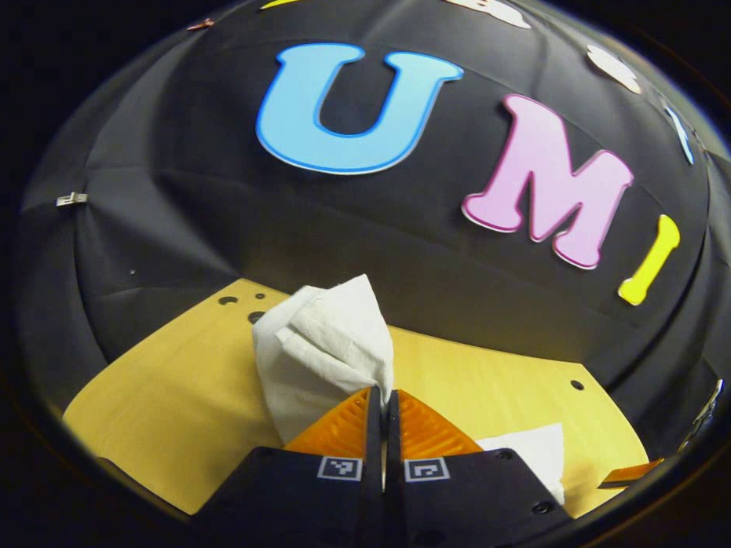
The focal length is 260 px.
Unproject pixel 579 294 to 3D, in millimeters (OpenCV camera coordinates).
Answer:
(509, 51, 440)

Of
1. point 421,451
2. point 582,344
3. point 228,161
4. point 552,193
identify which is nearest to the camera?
point 421,451

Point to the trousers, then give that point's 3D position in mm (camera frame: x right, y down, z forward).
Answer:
(324, 345), at (-26, 51, 152)

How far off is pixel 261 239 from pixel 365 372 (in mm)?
465

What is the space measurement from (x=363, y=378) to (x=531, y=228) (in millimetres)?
430

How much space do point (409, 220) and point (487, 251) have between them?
164 mm

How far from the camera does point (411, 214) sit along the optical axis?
0.421m

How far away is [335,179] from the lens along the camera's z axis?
408mm

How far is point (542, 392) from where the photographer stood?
0.430 m

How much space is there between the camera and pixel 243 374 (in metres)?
0.345

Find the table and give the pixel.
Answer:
[182, 392]

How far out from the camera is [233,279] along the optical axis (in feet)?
2.030

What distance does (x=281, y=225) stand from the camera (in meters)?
0.488

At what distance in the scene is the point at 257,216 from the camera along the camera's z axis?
0.484 meters

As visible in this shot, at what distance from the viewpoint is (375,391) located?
13.0 cm

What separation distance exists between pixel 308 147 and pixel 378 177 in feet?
0.453

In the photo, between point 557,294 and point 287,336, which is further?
point 557,294

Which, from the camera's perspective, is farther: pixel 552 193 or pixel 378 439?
pixel 552 193

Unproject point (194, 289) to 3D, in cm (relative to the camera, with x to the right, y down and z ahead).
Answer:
(-46.9, 4.3, 57.0)
